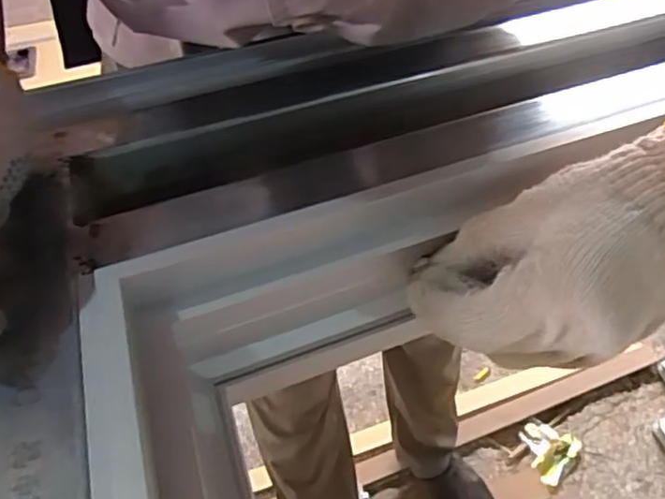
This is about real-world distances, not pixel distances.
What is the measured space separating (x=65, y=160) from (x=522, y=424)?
1132mm

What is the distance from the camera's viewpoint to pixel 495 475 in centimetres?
121.9

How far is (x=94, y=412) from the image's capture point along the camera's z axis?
0.819 feet

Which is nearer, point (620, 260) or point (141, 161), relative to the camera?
point (620, 260)

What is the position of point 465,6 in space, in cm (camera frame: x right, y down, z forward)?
(7.2, -13.2, 33.1)

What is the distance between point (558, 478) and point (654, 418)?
0.810 ft

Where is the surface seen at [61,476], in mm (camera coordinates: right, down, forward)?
(-92, 77, 236)

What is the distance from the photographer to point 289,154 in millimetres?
398

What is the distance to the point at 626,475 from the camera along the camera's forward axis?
1.190m

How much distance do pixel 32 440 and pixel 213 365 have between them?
0.090 m

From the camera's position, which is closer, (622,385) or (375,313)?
(375,313)

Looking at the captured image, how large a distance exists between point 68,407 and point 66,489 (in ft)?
0.105

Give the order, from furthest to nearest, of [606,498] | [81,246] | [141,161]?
[606,498]
[141,161]
[81,246]

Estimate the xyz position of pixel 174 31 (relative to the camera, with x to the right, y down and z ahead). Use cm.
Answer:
(-8.5, -11.8, 34.7)

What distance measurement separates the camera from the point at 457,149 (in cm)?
40.0

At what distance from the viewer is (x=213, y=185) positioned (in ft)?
1.249

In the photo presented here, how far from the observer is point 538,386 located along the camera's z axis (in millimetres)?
1314

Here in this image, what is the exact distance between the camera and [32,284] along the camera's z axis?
1.011ft

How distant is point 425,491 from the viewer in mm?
1219

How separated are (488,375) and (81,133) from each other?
112.2 centimetres

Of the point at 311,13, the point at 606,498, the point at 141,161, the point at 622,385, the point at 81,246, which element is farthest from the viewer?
the point at 622,385

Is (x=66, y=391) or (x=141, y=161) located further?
(x=141, y=161)

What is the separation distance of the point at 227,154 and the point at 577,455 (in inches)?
42.58
